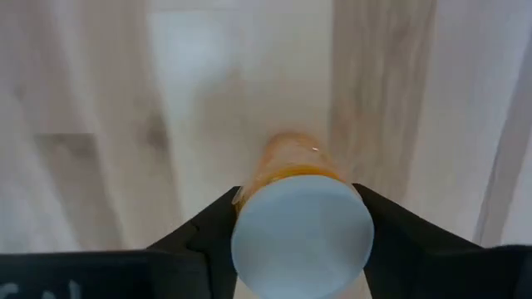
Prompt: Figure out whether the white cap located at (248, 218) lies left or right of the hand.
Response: left

